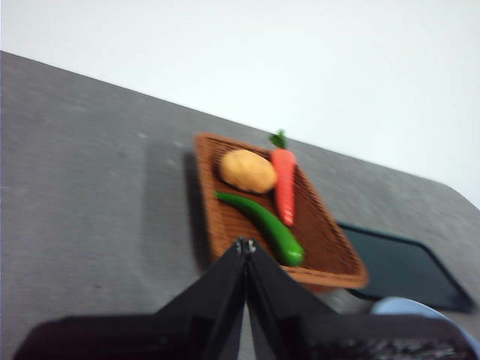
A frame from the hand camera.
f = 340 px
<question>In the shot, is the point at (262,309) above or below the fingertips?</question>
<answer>below</answer>
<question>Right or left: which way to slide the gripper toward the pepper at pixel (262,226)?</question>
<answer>right</answer>
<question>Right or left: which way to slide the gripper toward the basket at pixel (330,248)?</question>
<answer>right</answer>
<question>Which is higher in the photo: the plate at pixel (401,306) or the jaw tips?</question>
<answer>the jaw tips</answer>
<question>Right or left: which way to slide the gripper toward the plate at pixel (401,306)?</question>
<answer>right</answer>
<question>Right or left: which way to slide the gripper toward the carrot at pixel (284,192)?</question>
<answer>right</answer>
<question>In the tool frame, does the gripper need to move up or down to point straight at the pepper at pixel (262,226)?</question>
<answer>down</answer>
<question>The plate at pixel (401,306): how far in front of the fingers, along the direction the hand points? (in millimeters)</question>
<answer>251 mm</answer>
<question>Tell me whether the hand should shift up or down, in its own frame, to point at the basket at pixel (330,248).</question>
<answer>down</answer>
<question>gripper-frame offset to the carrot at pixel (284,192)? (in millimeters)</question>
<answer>right 61 mm / down 130 mm / forward 373 mm</answer>
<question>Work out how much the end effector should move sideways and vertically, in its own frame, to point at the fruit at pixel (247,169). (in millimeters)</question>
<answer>right 3 mm / down 92 mm</answer>
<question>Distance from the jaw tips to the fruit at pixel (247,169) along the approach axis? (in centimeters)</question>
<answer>37.0 cm</answer>
